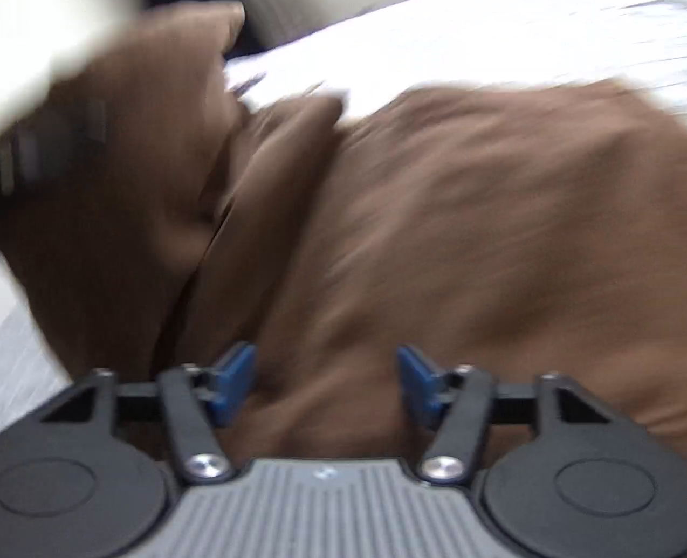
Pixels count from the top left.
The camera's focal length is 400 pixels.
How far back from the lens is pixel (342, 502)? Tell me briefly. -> 52mm.
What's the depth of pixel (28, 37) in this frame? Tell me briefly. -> It's about 1068mm away.
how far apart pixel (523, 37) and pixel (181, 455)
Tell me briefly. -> Just about 649mm.
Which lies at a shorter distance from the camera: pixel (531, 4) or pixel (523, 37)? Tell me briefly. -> That would be pixel (523, 37).
